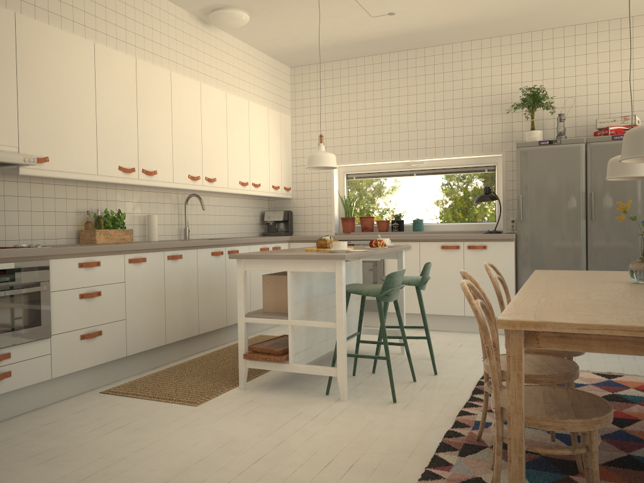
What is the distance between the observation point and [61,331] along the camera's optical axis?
130 inches

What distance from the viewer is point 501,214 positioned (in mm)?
5737

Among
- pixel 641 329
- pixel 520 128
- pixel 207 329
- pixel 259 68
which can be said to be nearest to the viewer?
pixel 641 329

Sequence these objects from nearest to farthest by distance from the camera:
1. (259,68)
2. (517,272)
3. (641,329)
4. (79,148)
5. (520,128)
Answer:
1. (641,329)
2. (79,148)
3. (517,272)
4. (520,128)
5. (259,68)

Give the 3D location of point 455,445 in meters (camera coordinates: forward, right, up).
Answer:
(2.53, 0.61, -0.94)

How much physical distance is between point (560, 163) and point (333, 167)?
86.4 inches

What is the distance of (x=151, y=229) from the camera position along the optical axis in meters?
4.67

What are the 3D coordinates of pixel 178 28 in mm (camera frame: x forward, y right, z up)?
(4688, -1203, 1755)

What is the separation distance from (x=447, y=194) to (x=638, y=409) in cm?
330

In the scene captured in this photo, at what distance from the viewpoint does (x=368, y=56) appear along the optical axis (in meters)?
6.14

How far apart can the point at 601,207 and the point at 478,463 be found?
10.5ft

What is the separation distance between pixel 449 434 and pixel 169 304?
7.79ft

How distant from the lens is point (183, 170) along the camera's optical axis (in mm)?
4720

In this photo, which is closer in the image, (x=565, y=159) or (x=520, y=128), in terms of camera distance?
(x=565, y=159)

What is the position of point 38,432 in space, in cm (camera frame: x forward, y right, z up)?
(285, -145, -100)

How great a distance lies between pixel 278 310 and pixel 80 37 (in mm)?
2255

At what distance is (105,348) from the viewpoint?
3617mm

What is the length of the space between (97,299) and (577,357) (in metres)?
3.48

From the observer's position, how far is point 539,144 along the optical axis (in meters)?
4.97

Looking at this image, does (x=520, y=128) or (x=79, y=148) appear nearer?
(x=79, y=148)

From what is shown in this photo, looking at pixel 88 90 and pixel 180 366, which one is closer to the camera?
pixel 88 90

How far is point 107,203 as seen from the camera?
4374 millimetres

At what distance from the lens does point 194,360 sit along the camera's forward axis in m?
4.33
